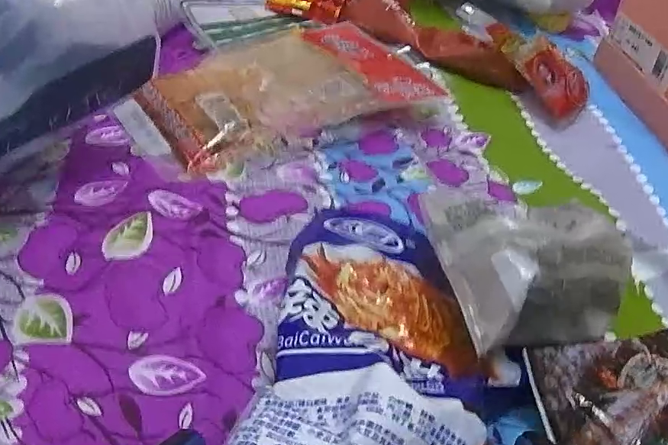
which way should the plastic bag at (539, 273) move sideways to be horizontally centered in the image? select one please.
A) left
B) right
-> A
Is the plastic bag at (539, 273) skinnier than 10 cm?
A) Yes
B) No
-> A
